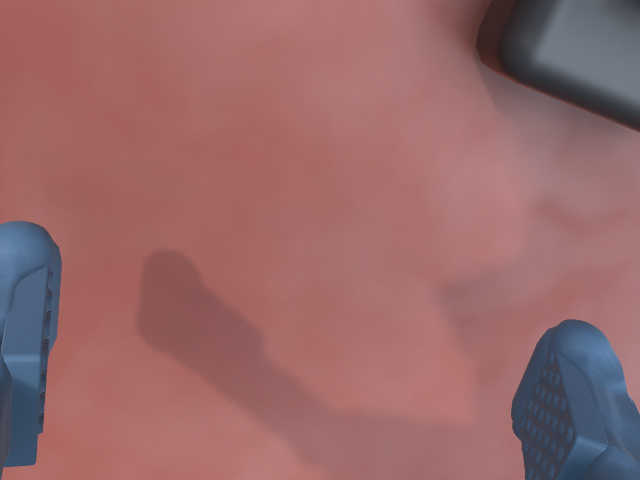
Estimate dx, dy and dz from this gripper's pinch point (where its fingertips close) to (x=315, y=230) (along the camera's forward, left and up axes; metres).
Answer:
(0.037, -0.002, 0.022)

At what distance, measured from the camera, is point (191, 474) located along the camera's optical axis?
20.5cm

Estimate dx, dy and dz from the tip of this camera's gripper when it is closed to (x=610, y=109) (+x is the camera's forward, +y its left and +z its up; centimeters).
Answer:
(-0.1, -6.7, 4.8)

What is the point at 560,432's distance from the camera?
4.27 inches

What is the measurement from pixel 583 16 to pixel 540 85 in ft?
0.051

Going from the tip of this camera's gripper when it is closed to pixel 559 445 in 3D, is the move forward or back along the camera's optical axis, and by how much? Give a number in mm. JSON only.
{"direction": "back", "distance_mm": 28}

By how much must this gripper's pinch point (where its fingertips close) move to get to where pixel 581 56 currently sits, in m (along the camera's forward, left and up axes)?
(-0.008, -0.057, 0.057)

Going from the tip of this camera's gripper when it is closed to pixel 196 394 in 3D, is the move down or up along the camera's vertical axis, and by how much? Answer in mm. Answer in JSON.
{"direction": "down", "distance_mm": 29}

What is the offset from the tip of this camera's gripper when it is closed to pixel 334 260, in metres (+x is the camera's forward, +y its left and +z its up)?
(0.041, -0.008, 0.013)

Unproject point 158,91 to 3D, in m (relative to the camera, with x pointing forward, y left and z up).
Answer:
(0.154, 0.040, 0.037)

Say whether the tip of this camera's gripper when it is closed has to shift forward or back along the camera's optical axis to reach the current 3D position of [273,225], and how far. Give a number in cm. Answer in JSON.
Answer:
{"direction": "forward", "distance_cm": 3.6}

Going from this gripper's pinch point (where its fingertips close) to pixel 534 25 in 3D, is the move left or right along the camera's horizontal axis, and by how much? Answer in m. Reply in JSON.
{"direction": "right", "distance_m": 0.047}

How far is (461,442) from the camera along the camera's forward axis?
206mm

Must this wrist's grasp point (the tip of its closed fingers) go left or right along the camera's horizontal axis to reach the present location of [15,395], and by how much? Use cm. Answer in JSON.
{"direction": "left", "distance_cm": 4.2}

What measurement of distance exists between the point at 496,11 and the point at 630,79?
1.26 inches

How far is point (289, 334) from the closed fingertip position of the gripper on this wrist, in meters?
0.052

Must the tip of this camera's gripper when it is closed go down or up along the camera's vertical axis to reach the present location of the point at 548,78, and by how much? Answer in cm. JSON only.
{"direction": "up", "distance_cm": 5.3}

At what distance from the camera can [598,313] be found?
188mm

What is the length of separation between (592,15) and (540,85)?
16 millimetres

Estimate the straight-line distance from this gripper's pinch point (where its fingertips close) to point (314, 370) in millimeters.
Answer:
60
